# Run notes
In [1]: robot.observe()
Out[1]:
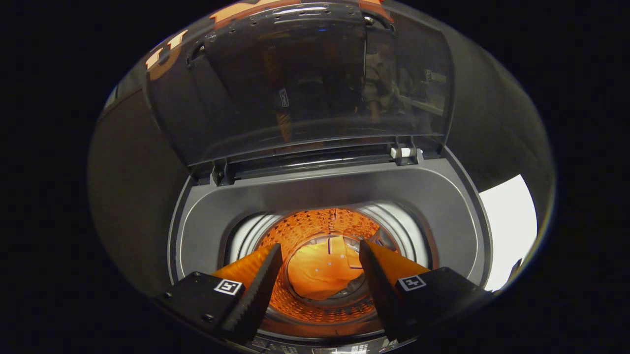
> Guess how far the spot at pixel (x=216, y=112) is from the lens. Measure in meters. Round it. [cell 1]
0.15
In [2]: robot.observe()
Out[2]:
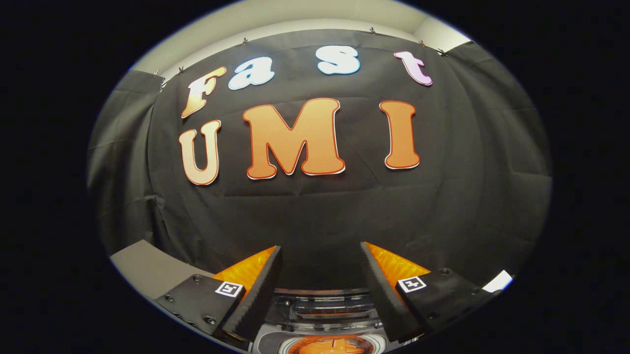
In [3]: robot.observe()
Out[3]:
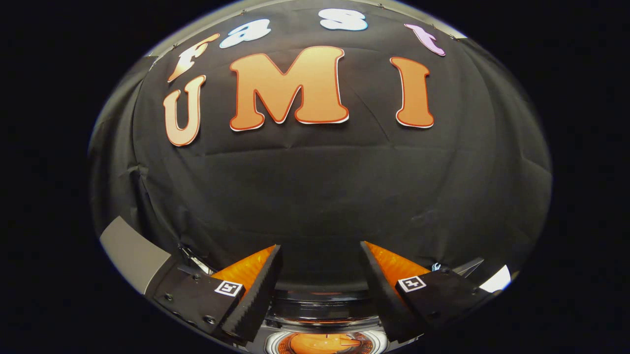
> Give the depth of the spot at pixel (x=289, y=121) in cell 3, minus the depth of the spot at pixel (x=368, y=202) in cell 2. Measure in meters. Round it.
-0.15
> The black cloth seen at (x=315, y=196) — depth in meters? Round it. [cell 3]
0.53
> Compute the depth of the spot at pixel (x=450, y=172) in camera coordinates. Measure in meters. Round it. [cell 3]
0.49
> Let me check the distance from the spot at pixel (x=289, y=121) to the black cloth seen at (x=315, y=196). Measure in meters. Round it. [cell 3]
0.29
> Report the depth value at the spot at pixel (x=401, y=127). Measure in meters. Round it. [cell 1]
0.17
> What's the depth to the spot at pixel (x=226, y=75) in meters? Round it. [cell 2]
0.53
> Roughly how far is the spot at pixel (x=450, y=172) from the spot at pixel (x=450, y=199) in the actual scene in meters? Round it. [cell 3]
0.16
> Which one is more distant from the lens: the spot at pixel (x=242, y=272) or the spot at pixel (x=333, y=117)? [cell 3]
spot at pixel (x=333, y=117)
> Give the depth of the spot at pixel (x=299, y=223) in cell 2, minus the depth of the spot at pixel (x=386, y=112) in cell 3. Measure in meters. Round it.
0.19
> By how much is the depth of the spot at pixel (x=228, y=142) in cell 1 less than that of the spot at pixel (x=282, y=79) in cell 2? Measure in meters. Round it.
0.36
